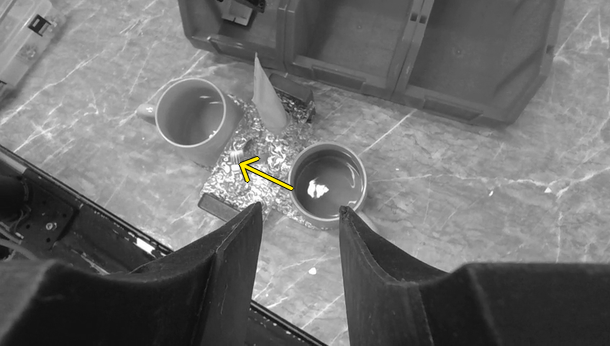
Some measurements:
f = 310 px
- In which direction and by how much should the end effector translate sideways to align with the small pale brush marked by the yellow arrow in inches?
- 3.2 inches left
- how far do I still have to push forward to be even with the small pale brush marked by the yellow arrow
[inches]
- 6.8 inches
